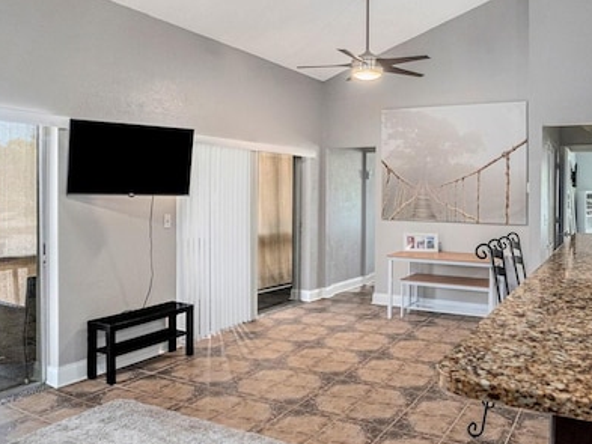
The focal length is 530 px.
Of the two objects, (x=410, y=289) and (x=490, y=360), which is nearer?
(x=490, y=360)

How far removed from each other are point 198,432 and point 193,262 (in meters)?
2.21

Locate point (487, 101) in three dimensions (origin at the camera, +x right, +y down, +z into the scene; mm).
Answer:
(2274, -1433, 6103)

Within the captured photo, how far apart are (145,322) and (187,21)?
109 inches

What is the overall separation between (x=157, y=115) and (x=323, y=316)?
3.06 m

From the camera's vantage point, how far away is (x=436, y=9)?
5.89 metres

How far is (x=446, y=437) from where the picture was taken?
3232 mm

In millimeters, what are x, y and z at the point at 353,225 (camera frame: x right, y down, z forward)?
(883, 39, 8029)

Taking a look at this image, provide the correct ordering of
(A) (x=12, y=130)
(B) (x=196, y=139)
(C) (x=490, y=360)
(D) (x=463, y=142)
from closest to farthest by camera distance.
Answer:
(C) (x=490, y=360)
(A) (x=12, y=130)
(B) (x=196, y=139)
(D) (x=463, y=142)

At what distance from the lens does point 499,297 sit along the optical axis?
5199 millimetres

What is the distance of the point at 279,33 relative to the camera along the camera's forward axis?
221 inches

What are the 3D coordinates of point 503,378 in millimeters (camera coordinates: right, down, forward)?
(325, 244, 819)

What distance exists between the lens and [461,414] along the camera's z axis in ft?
11.7

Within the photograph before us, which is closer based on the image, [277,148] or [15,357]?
[15,357]

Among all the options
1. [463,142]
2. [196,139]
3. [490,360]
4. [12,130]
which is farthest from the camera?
[463,142]

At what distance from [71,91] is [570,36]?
4.55 m

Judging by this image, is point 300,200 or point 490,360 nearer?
point 490,360

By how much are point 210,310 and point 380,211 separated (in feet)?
8.66

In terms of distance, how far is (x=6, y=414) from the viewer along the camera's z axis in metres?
3.69

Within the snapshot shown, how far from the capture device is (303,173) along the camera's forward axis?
717cm

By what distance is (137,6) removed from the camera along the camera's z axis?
4.52m

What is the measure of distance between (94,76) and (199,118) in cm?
119

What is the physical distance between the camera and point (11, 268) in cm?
430
